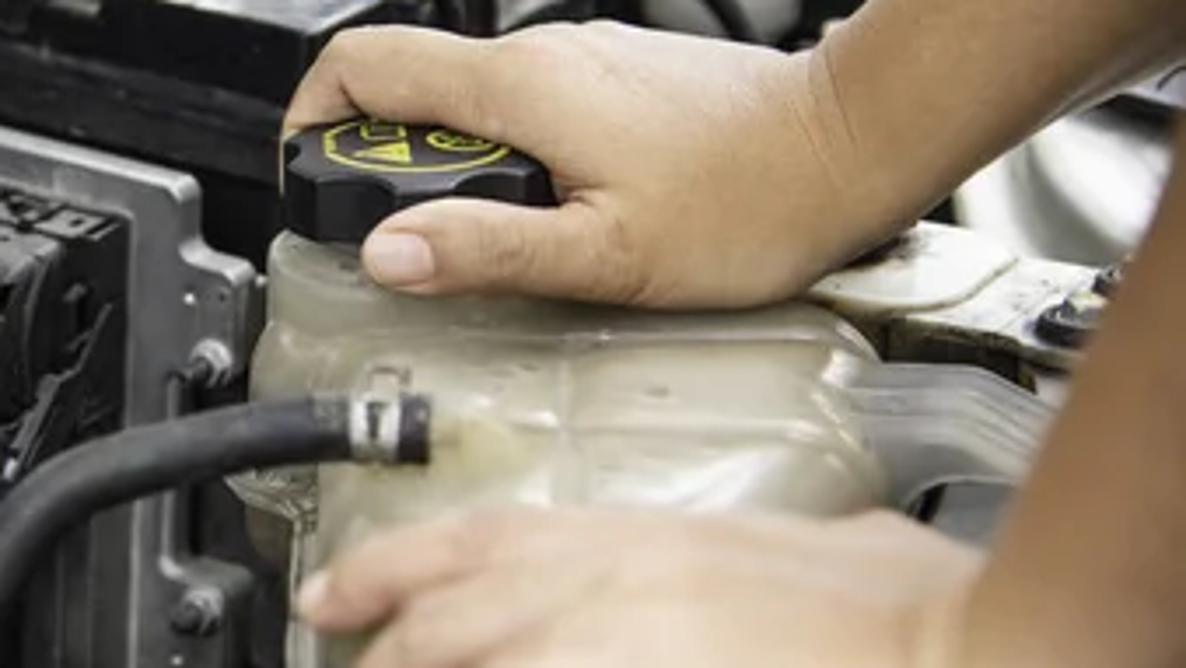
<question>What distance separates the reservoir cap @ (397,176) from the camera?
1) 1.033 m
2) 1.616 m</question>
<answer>1)</answer>
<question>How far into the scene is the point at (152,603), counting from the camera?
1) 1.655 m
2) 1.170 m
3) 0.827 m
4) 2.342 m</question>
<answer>2)</answer>
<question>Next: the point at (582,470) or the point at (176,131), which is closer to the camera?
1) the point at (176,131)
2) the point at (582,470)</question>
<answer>2)</answer>
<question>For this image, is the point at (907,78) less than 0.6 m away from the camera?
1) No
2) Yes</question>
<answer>1)</answer>
